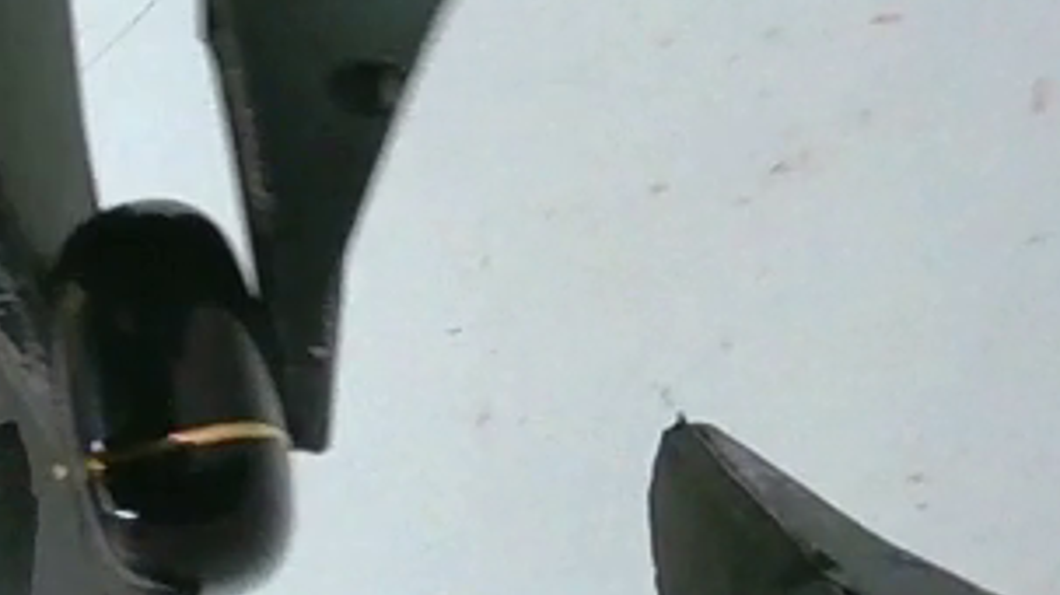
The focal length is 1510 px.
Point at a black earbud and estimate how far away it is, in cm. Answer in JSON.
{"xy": [176, 407], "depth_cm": 15.2}
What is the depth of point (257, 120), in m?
0.14
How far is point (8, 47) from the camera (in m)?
0.16
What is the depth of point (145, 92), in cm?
43.7
